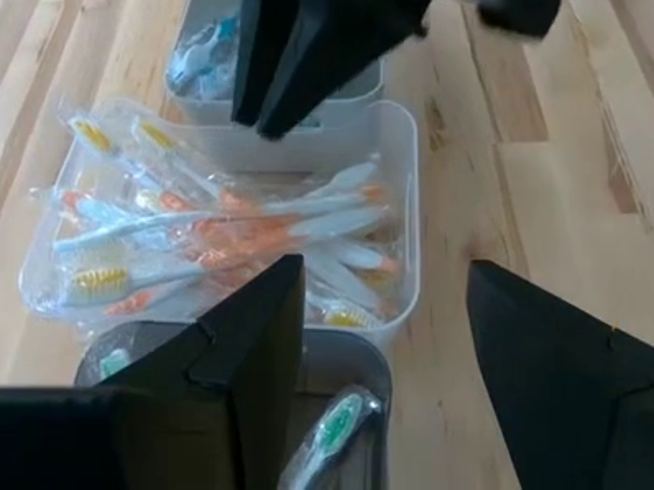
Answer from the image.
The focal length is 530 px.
- How far is the tubs at (362,99) from the end of the gripper fingers? A rough figure will do.
- roughly 220 mm
- How far is the green tub at (331,425) from the end of the gripper fingers? A rough figure will do.
- roughly 175 mm
